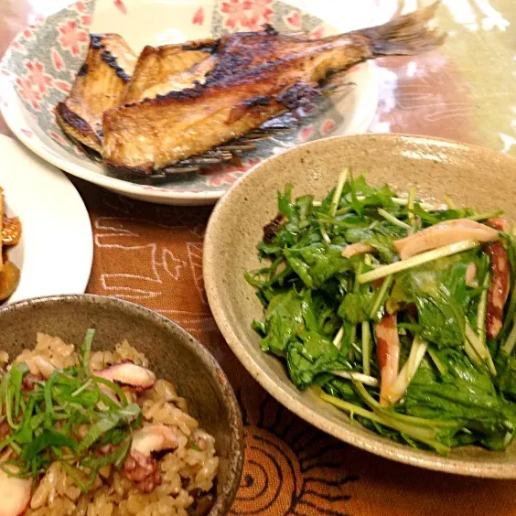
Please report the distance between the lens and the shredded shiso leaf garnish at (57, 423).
28.4 cm

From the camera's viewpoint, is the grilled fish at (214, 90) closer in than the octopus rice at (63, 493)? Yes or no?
no

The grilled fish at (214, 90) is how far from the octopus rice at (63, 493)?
26.9 cm

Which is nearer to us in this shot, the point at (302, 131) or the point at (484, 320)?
the point at (484, 320)

